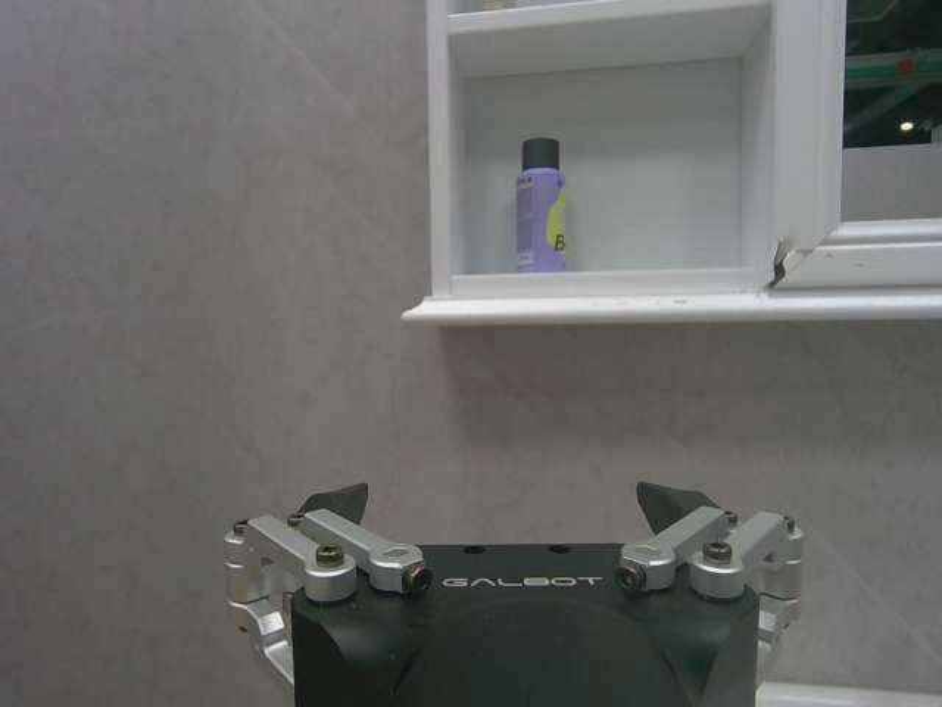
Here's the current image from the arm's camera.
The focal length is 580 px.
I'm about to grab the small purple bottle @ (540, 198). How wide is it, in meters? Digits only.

0.041

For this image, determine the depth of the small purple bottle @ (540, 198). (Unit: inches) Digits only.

19.6

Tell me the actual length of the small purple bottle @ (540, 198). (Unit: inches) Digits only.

4.7

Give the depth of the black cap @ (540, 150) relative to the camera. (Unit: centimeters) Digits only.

50.4

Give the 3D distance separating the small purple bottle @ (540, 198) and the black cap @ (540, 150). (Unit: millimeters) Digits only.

43

